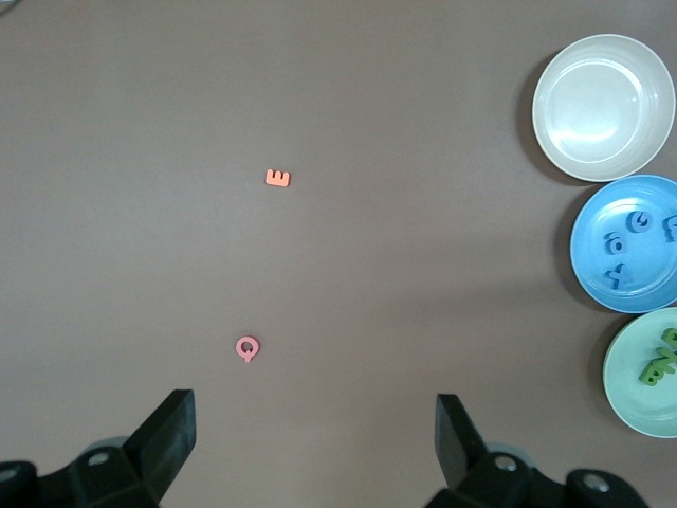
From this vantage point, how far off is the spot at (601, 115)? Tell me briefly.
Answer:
The spot at (601, 115) sits 22.8 inches from the camera.
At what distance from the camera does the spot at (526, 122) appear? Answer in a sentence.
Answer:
Seen from the camera, the spot at (526, 122) lies at a depth of 23.0 inches.
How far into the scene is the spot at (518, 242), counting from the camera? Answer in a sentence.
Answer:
The distance from the camera to the spot at (518, 242) comes out to 23.6 inches.
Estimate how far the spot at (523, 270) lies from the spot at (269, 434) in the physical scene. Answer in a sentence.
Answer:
In the real scene, the spot at (269, 434) and the spot at (523, 270) are separated by 18.0 inches, point to point.
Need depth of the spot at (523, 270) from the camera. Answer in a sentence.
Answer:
The image puts the spot at (523, 270) at a depth of 23.8 inches.
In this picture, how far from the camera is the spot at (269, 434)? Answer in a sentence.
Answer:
Along the camera's viewing axis, the spot at (269, 434) is 24.7 inches out.
